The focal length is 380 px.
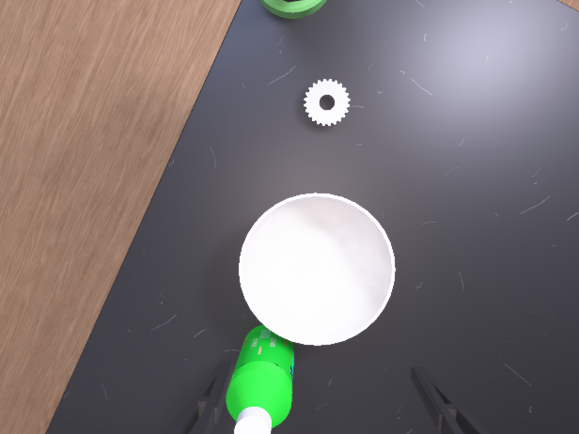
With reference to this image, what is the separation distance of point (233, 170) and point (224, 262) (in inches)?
4.30

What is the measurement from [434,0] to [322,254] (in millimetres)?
303

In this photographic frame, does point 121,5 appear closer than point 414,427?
No

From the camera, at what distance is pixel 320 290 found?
1.464 ft

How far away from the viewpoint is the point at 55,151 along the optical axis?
1.39 m

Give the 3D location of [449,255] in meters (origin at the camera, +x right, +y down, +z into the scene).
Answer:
(0.187, 0.044, 0.441)

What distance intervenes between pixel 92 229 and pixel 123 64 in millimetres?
610

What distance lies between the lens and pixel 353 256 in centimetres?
43.8

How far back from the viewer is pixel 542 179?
42.7 centimetres

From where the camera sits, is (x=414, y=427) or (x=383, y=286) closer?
(x=383, y=286)

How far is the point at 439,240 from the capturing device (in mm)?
439

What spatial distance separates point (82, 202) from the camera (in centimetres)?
141.4

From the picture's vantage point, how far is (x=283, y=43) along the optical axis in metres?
0.42

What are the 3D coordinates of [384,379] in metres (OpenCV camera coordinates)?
(0.116, 0.197, 0.463)

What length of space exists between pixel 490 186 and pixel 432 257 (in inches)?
4.06

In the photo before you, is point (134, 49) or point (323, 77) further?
point (134, 49)

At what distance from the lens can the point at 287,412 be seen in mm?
358
